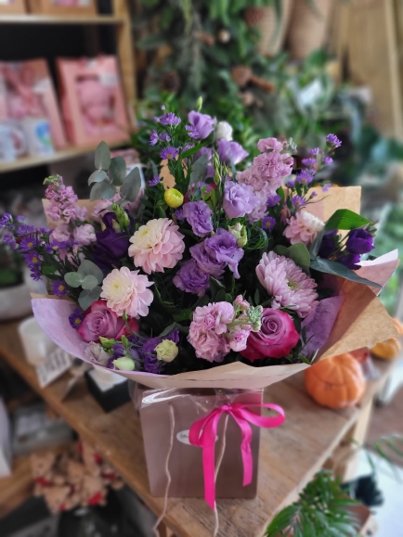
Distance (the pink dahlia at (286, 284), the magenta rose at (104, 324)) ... 0.263 metres
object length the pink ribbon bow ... 0.160 metres
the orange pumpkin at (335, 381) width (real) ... 0.113 metres
